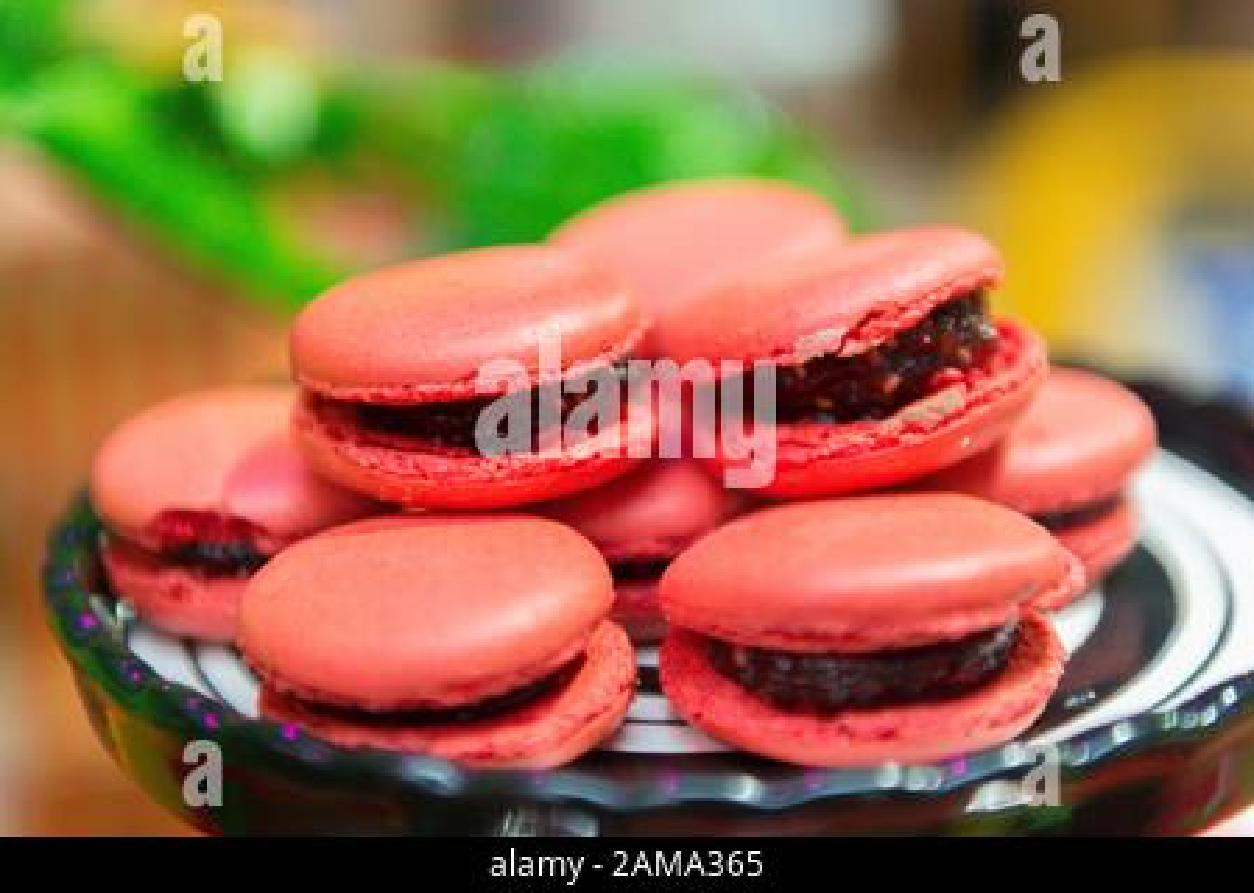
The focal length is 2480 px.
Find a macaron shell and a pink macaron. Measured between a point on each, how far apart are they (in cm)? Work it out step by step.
Macaron shell: pixel (864, 573), depth ≈ 26.2 cm
Pink macaron: pixel (867, 629), depth ≈ 26.2 cm
Gap across the image ≈ 0.6 cm
Depth gap = 26.2 - 26.2 = 0.0 cm
Straight-line distance = sqrt(gap across the image^2 + depth gap^2) = sqrt(0.6^2 + 0.0^2) = 0.6 cm
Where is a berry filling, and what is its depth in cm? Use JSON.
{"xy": [864, 671], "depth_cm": 26.6}
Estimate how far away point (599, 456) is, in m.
0.290
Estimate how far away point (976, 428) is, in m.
0.290
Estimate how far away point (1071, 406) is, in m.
0.325
